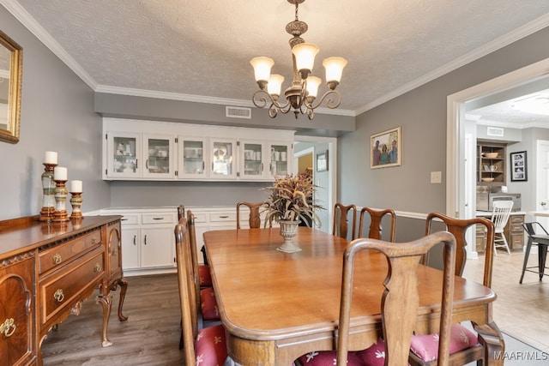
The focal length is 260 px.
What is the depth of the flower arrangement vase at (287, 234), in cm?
173.8
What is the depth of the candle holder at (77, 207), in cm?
204.3
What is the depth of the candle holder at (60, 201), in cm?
190.7
